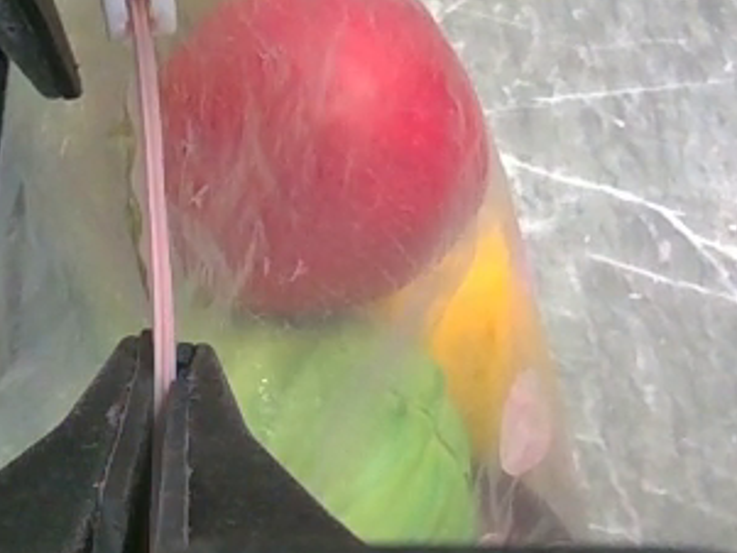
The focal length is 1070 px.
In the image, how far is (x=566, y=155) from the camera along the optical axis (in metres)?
0.464

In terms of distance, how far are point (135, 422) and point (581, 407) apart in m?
0.338

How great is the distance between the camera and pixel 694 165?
0.463 meters

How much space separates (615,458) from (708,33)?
19.3 cm

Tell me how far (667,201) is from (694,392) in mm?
80

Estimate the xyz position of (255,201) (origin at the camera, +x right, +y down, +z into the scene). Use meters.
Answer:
(-0.022, -0.014, 0.202)

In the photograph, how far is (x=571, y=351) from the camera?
43.5 cm

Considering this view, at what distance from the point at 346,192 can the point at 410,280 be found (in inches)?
1.13

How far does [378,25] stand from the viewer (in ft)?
0.726

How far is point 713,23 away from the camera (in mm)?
486

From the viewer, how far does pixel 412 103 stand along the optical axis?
22.0 centimetres

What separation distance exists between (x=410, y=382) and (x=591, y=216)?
23.7 centimetres

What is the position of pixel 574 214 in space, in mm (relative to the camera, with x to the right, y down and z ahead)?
(83, -26, 455)

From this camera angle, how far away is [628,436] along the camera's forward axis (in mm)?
425

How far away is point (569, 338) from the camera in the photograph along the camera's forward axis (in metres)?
0.438

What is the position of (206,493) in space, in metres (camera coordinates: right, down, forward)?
(-0.014, 0.018, 0.090)

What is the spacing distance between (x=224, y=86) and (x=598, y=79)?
0.307 meters

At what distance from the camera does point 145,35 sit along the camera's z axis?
13.4 cm
